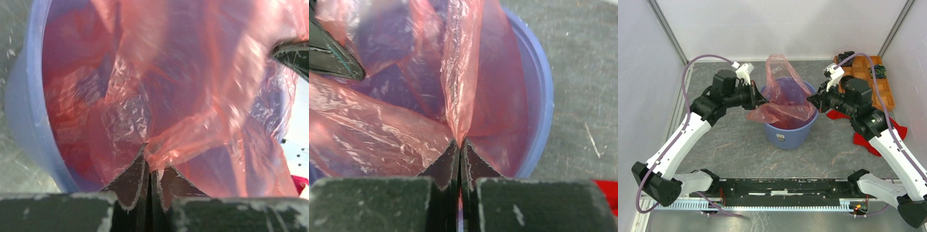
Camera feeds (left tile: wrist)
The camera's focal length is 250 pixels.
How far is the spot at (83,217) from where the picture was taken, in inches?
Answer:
Its depth is about 1.2 in.
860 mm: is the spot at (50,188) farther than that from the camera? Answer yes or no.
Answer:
no
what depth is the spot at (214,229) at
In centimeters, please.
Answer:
The camera is 3.1 cm from the spot at (214,229).
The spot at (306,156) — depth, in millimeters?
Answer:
Somewhere near 498 mm.
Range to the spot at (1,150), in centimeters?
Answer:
It's 32.8 cm away.
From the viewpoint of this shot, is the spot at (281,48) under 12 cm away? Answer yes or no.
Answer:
no
